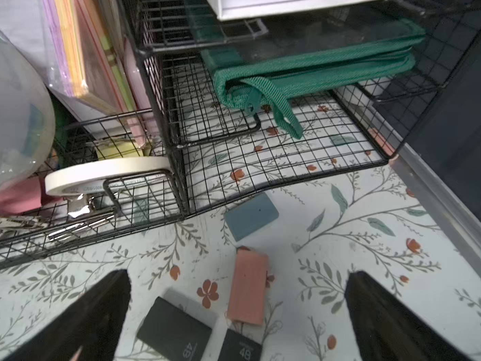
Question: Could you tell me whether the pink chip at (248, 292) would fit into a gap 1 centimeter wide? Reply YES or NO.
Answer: NO

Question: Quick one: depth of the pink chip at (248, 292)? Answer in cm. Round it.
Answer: 17

